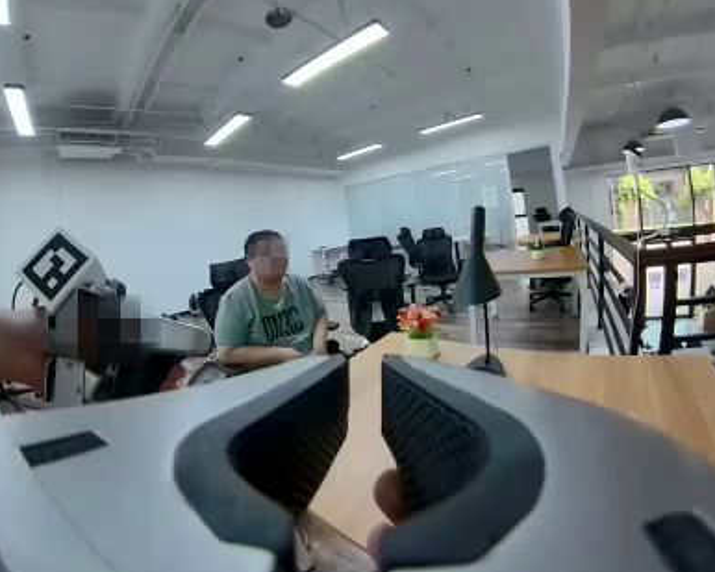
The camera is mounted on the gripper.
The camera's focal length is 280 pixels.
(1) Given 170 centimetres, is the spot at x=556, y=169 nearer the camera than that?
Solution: no
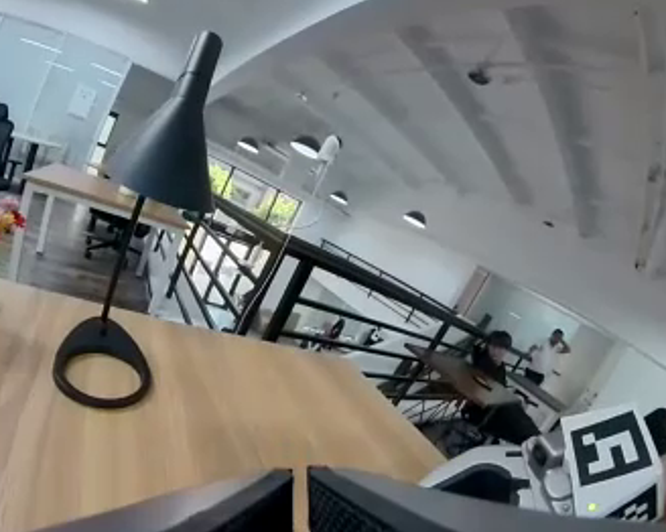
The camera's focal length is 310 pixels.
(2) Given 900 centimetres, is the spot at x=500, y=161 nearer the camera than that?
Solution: yes
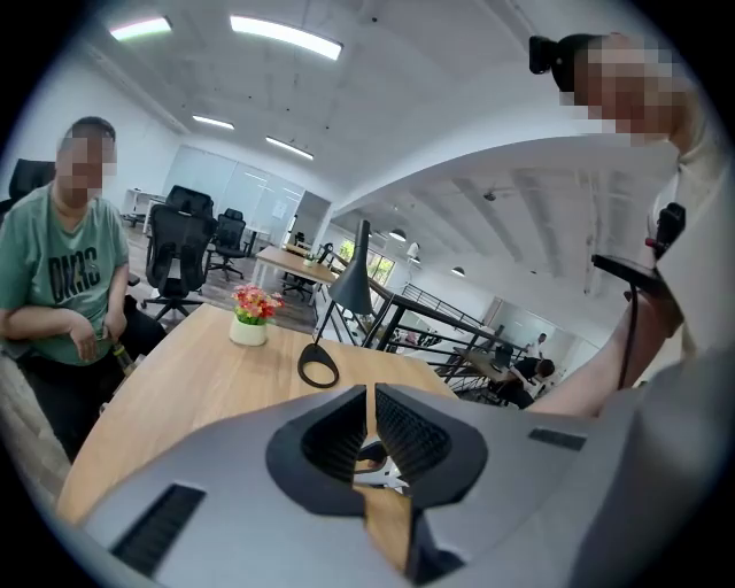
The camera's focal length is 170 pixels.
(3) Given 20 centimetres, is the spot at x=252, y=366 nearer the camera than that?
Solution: no
